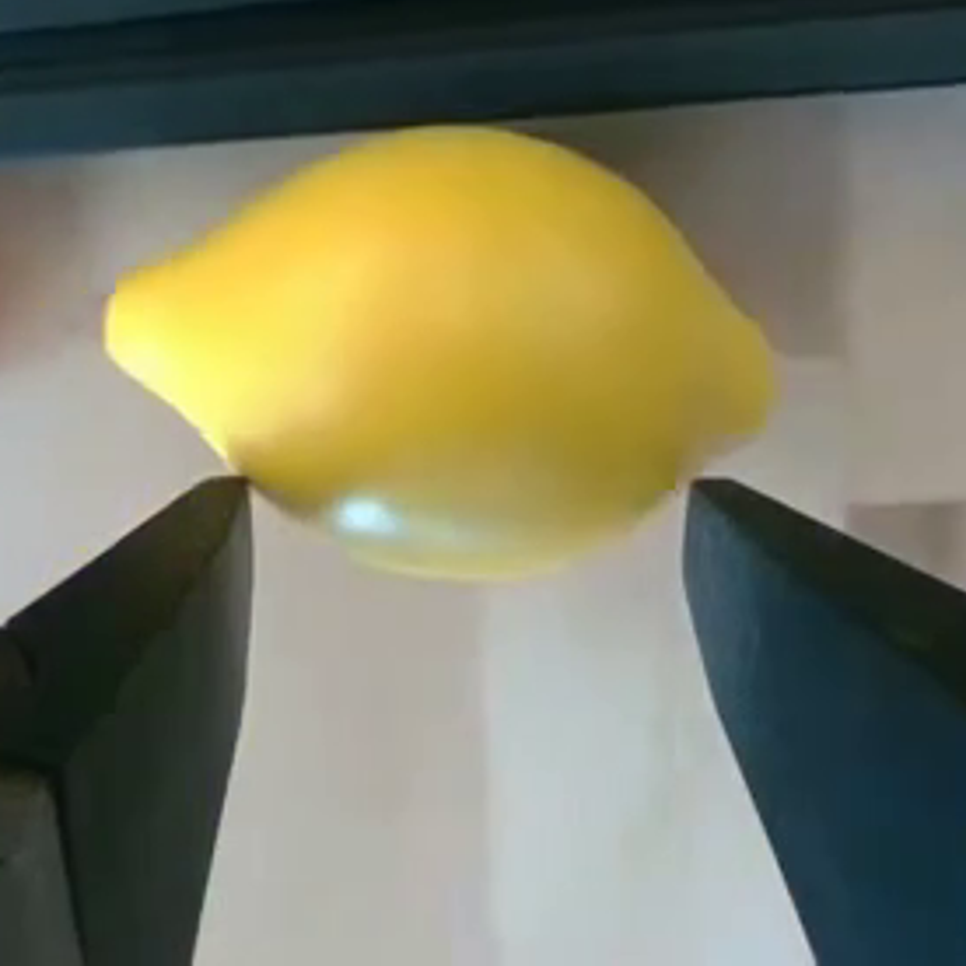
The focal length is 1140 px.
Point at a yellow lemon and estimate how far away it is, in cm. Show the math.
Position in the image: (446, 341)
Edge pixels: (304, 168), (587, 546)
Size in the image = √((587 - 304)² + (546 - 168)²) = 472 px
True size ≈ 4.4 cm
Distance = focal length × true size / size in the image = 1140 × 4.4 / 472 = 10.6 cm
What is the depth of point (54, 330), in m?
0.143
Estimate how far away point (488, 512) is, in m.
0.102
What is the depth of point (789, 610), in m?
0.085
